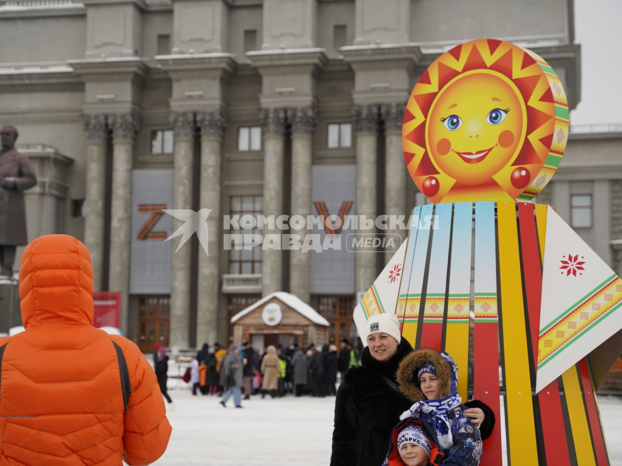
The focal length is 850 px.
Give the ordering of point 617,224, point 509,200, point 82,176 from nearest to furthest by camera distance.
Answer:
point 509,200, point 617,224, point 82,176

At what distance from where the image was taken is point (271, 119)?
3976 centimetres

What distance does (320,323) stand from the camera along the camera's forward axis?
27445 millimetres

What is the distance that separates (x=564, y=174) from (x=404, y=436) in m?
34.1

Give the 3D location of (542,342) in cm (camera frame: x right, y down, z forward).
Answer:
(161, 76, 590)

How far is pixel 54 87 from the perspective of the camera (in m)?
43.3

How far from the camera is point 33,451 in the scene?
341 centimetres

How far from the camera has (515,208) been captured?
6.29m

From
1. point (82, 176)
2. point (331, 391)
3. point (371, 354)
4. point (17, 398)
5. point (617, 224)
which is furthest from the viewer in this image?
point (82, 176)

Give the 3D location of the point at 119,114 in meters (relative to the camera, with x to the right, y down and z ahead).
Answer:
(-9.31, -5.75, 41.03)

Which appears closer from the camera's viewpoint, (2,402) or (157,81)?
(2,402)

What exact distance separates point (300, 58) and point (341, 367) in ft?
62.8

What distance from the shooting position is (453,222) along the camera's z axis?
6.40 m

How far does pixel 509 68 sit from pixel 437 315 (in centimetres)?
199

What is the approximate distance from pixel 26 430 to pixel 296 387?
64.9 feet

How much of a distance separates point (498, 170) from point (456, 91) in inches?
29.0

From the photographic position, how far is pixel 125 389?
3.58 metres

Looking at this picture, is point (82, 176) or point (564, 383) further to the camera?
point (82, 176)

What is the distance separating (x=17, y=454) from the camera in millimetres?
3413

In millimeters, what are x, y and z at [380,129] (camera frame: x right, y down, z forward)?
(3268, -4869, 39833)

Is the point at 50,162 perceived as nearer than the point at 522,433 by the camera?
No

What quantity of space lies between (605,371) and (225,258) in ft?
117

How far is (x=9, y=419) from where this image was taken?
3447 mm
